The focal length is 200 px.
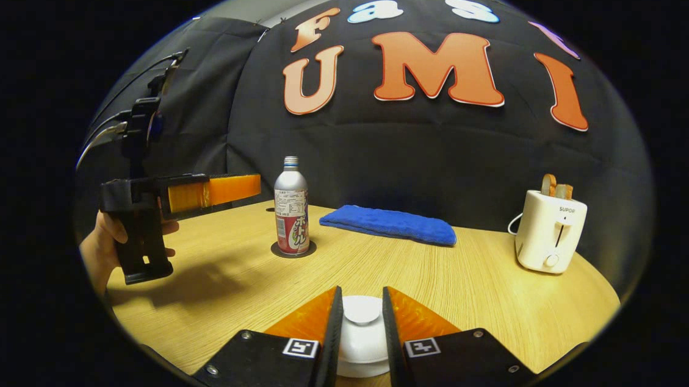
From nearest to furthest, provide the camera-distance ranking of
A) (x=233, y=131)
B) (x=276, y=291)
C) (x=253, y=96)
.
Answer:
(x=276, y=291) → (x=253, y=96) → (x=233, y=131)

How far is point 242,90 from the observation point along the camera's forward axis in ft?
2.483

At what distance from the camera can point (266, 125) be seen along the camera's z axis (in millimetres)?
695

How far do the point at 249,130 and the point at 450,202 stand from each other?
842mm

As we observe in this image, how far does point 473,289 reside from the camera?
190 millimetres

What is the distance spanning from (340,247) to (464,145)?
38.0 centimetres

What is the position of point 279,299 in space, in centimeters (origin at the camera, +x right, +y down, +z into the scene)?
(-8.4, 14.5, 19.5)

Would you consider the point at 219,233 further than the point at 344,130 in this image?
No

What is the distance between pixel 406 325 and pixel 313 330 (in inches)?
2.12

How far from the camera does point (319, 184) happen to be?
2.051 ft

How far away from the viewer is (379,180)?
0.518 m

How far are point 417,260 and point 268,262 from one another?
254 millimetres

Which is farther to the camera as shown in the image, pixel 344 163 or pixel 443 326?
pixel 344 163

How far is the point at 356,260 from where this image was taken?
0.303 meters

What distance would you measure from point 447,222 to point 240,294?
1.602ft

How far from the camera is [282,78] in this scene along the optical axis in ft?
2.021

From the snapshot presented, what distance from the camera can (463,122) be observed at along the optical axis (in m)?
0.364

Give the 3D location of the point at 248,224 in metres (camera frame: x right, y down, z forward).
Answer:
(-0.262, 0.091, 0.474)

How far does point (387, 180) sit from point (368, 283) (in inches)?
13.19

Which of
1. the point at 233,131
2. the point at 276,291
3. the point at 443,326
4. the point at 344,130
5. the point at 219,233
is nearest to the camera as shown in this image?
the point at 443,326

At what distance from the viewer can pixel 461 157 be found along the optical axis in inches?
15.35

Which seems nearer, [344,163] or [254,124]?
[344,163]

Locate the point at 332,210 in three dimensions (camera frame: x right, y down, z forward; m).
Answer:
(-0.037, 0.061, 0.610)
